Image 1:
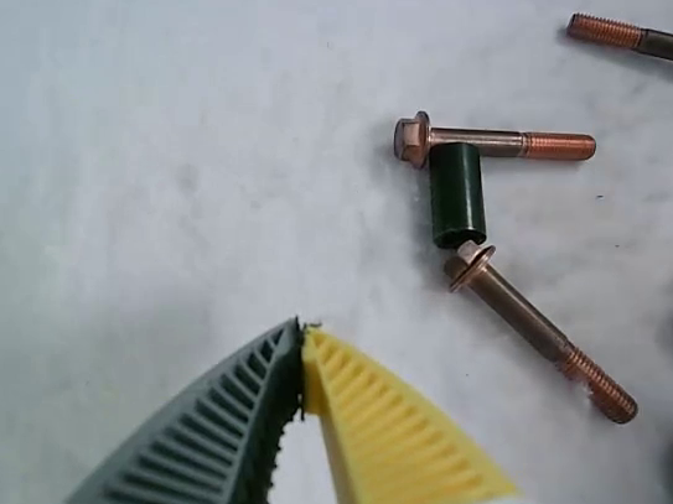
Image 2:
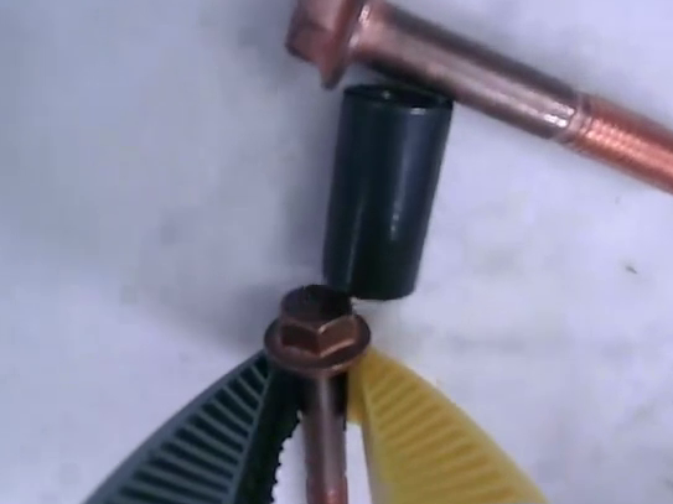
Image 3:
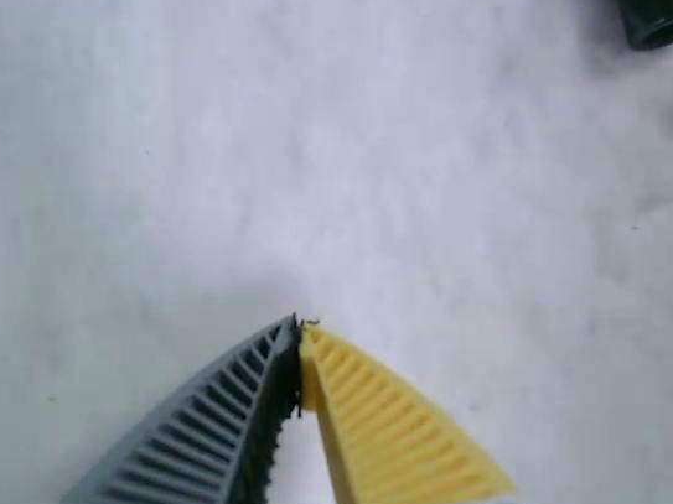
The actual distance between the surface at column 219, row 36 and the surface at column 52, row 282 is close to 7.6 cm.
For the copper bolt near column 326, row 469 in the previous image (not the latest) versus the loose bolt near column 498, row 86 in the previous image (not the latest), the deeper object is the copper bolt.
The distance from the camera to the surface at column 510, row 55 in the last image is 14.2 cm.
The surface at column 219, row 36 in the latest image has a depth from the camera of 14.6 cm.
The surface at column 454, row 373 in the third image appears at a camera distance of 13.5 cm.
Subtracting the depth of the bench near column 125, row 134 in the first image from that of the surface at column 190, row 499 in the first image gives -12.5 cm.
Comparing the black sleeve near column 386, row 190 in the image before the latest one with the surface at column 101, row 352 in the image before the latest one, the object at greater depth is the surface at column 101, row 352 in the image before the latest one.
